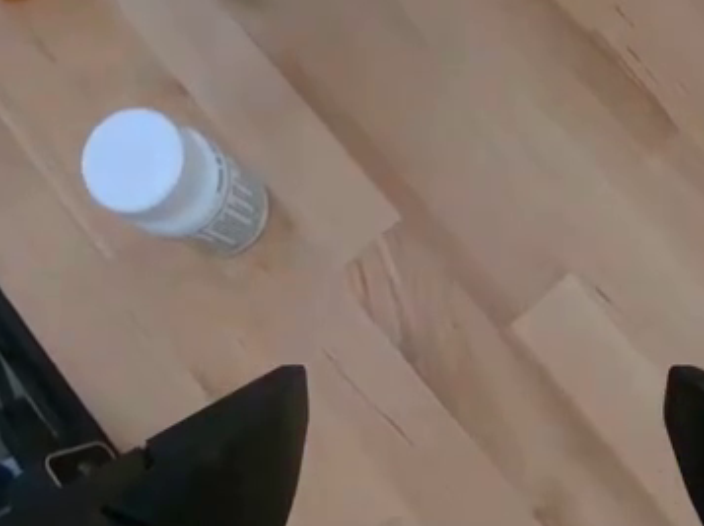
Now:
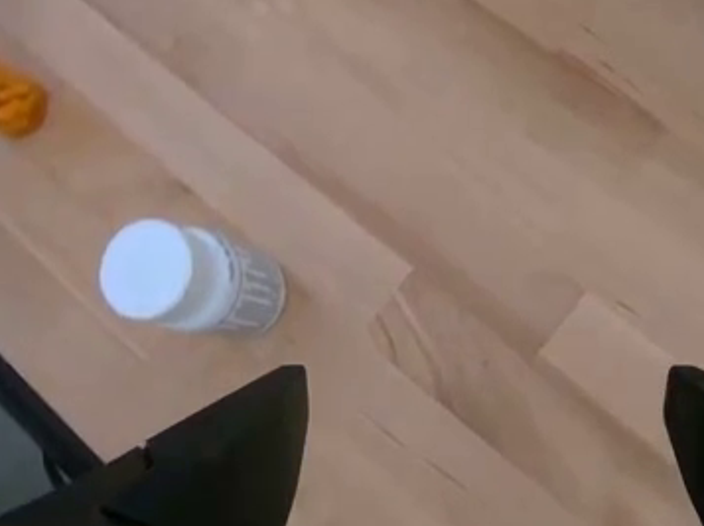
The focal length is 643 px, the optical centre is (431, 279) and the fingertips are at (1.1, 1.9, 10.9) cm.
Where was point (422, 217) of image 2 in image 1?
[421, 169]
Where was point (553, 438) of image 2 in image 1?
[507, 409]
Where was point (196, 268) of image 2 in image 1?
[185, 171]
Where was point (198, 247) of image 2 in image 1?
[192, 149]
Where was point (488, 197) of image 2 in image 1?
[490, 162]
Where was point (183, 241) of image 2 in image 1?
[178, 140]
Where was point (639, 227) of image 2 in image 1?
[632, 219]
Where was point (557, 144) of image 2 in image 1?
[570, 123]
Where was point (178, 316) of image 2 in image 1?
[155, 216]
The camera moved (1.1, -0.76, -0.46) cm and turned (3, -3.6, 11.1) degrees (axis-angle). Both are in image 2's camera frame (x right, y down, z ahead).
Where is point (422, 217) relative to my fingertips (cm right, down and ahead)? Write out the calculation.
Same point in image 1: (421, 169)
Lens distortion: small
With the camera's turn undone = (421, 169) rotated by (-3, 3.6, -11.1) degrees = (443, 203)
Shift in x = 443 - 422 = 21 px
Pixels from centre = 443 - 431 = 12 px
Depth = (focal length * move right - pixels from centre * move ahead) / shift = (643 * 1.1 - 12 * (-0.46)) / 21 = (707.3 - (-5.52)) / 21 = 712.82 / 21 = 33.9 cm
Right of the camera = (x - centre x) * depth / focal length = (422 - 431) * 33.9 / 643 = -0.5 cm
Down from the camera = (y - centre y) * depth / focal length = (217 - 279) * 33.9 / 643 = -3.3 cm
From the fingertips = (right, down, depth) - fingertips = (-0.5, -3.3, 33.9) - (1.1, 1.9, 10.9) = (-1.6, -5.2, 23.0) cm
If I closed now, would that point be between the fingertips? no
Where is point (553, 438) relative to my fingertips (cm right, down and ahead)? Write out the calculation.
Same point in image 1: (507, 409)
Lens distortion: small
With the camera's turn undone = (507, 409) rotated by (-3, 3.6, -11.1) degrees = (577, 424)
Shift in x = 577 - 553 = 24 px
Pixels from centre = 577 - 431 = 146 px
Depth = (focal length * move right - pixels from centre * move ahead) / shift = (643 * 1.1 - 146 * (-0.46)) / 24 = (707.3 - (-67.16)) / 24 = 774.46 / 24 = 32.3 cm
Right of the camera = (x - centre x) * depth / focal length = (553 - 431) * 32.3 / 643 = 6.1 cm
Down from the camera = (y - centre y) * depth / focal length = (438 - 279) * 32.3 / 643 = 8.0 cm
From the fingertips = (right, down, depth) - fingertips = (6.1, 8.0, 32.3) - (1.1, 1.9, 10.9) = (5.0, 6.1, 21.4) cm
If I closed now, would that point be between the fingertips? no
